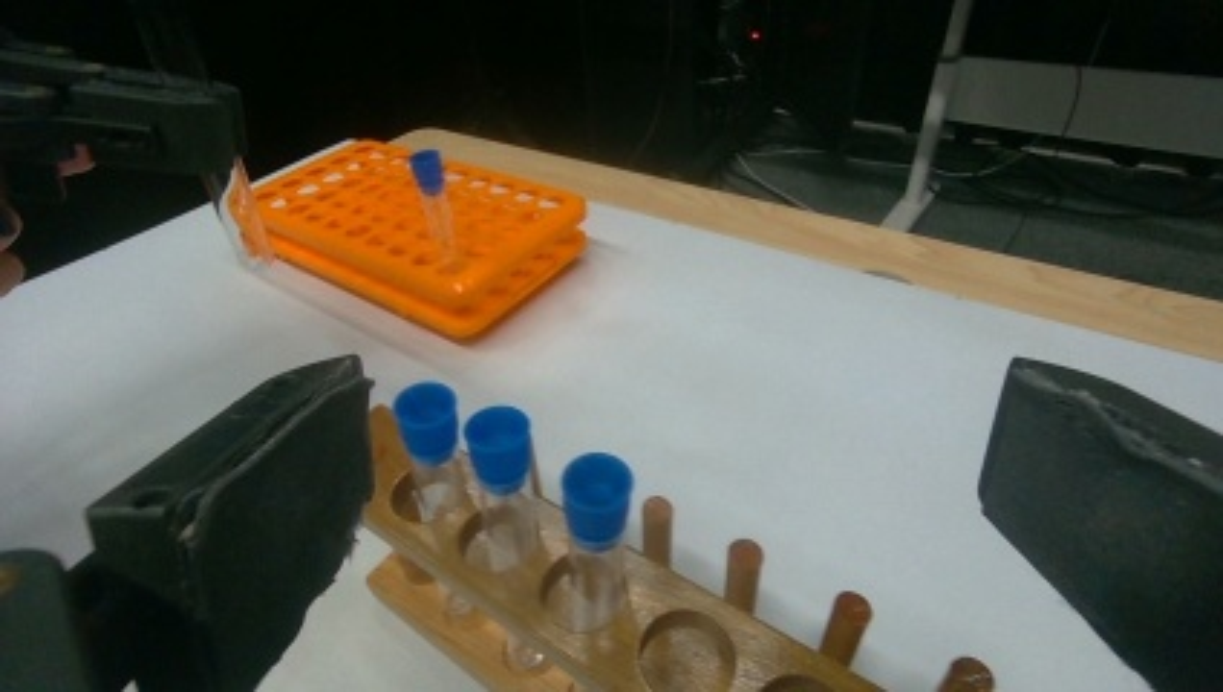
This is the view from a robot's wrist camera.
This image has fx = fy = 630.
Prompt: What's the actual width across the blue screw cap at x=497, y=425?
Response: Around 0.014 metres across.

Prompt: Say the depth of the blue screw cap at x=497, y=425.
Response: About 0.158 metres.

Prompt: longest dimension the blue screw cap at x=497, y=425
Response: Approximately 0.022 metres.

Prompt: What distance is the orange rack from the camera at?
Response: About 0.428 metres from the camera.

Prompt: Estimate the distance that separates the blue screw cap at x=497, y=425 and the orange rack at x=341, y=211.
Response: 0.331 metres or so.

